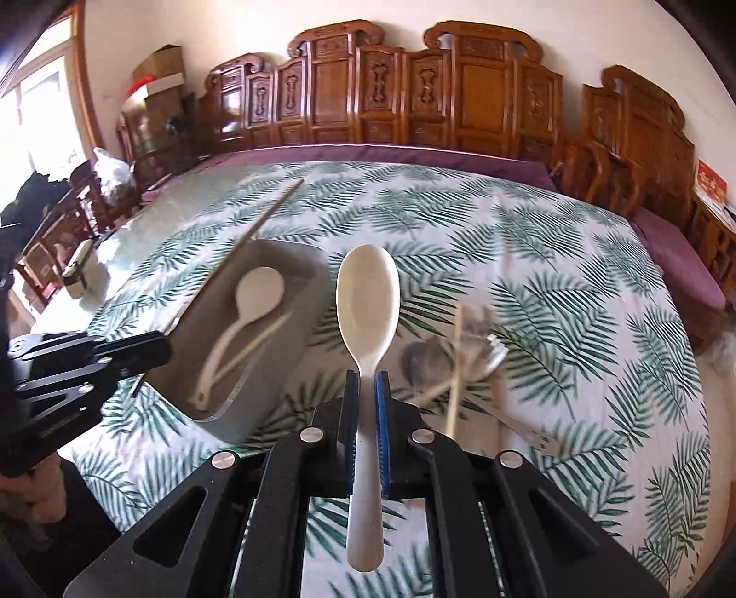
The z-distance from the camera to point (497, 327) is 0.265 metres.
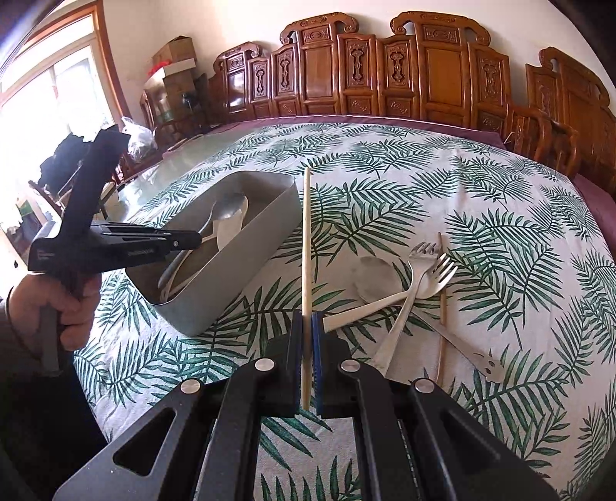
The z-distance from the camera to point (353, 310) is 0.183 metres.
